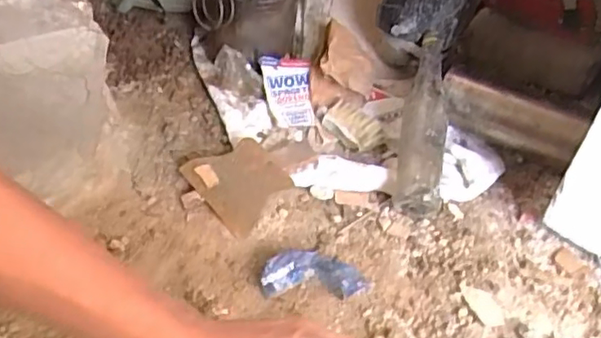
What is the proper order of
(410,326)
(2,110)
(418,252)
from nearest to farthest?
1. (2,110)
2. (410,326)
3. (418,252)

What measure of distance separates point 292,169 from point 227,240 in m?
0.14

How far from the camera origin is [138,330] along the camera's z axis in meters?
0.37

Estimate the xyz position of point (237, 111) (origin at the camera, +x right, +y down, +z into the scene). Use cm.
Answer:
(-9.4, -8.7, 91.6)

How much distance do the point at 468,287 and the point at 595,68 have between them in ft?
1.42

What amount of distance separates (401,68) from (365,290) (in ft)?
1.28

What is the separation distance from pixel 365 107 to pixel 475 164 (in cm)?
17.3

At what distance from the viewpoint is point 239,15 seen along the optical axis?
912 mm

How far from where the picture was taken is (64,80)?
2.037ft

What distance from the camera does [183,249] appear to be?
718mm

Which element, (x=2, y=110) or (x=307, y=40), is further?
(x=307, y=40)

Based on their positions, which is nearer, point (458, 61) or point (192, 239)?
point (192, 239)

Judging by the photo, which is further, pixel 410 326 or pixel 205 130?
pixel 205 130

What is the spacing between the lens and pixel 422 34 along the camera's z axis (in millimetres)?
892

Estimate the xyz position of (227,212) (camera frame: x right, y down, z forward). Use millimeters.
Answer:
(-92, 54, 763)

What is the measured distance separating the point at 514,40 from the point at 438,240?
1.183 ft

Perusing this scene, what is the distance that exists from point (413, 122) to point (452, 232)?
153 millimetres

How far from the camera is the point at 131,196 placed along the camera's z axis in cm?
76.4

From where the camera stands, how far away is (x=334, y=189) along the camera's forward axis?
2.653 feet

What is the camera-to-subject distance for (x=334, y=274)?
0.70m

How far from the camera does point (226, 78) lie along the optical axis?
0.93 meters

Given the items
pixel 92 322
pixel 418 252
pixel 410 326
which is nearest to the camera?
pixel 92 322

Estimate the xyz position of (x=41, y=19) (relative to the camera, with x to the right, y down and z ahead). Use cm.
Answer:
(-24.5, -14.1, 57.2)
